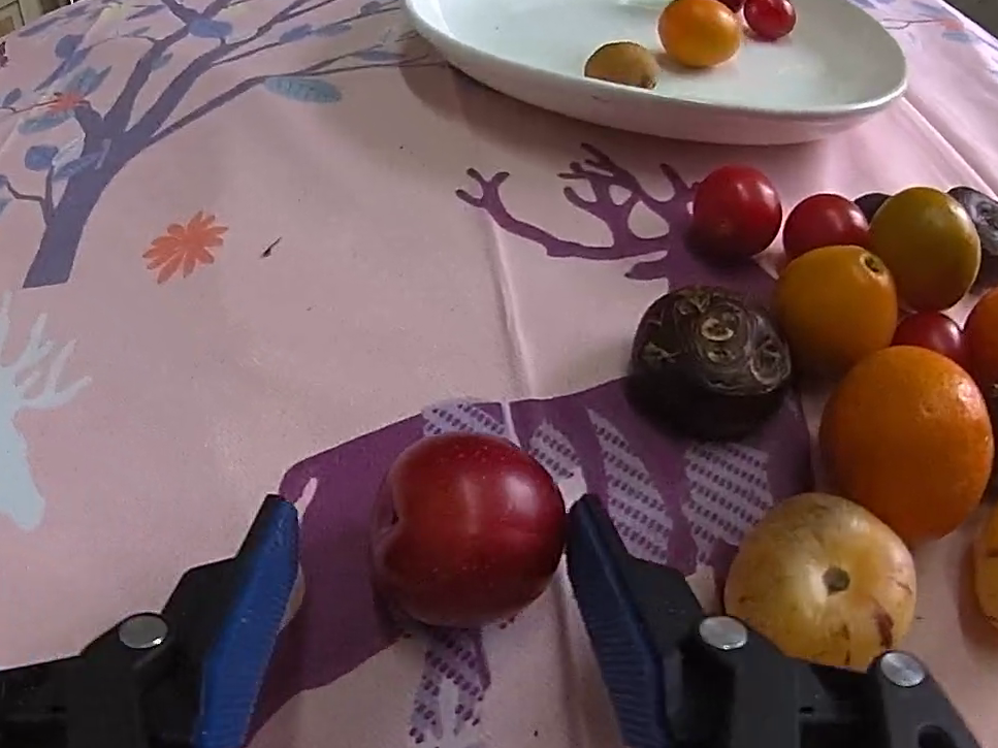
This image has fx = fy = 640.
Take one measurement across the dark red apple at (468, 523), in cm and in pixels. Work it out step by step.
Physical size ≈ 3.7 cm
Opposite edges: (468, 434), (468, 626)
Apparent size = 626 - 434 = 192 px
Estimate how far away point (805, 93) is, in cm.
24.6
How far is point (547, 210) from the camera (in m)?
0.208
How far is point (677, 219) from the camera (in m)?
0.201
